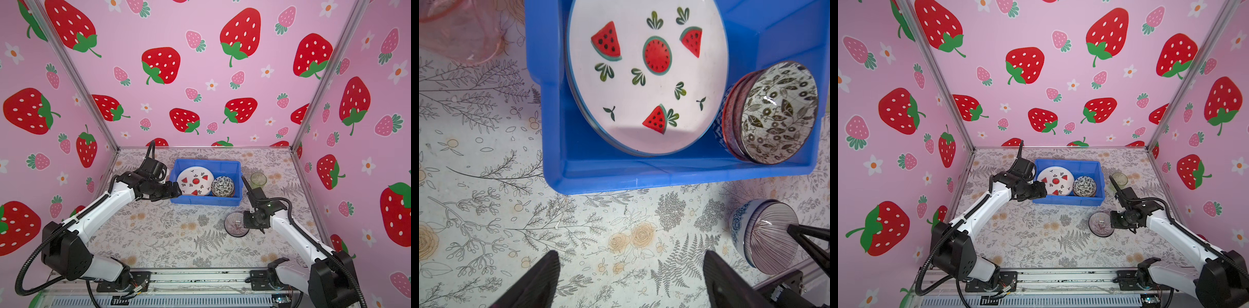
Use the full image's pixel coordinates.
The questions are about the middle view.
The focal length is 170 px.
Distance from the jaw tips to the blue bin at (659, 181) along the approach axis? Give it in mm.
75 millimetres.
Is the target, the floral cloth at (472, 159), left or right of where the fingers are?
Left.
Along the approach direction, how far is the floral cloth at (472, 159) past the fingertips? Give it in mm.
110 millimetres.
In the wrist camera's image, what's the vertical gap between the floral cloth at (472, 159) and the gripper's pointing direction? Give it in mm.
Up 5 millimetres.
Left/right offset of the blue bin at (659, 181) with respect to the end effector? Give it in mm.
Right 27 millimetres.
